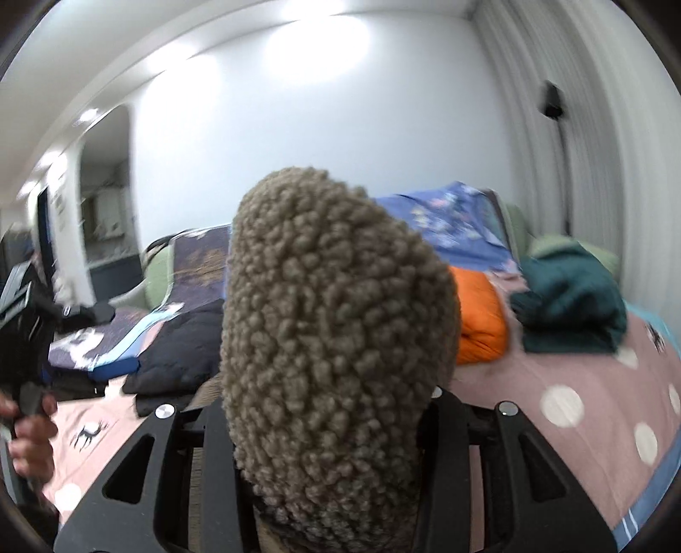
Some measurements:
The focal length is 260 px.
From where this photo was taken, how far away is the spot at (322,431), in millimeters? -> Somewhere near 52 millimeters.
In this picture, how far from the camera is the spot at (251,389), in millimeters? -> Its depth is about 57 millimeters.
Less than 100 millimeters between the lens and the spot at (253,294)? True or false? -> True.
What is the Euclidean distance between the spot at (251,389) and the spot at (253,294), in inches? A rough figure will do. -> I get 1 inch.
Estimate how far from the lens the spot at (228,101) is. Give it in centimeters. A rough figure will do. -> Its depth is about 140 centimeters.
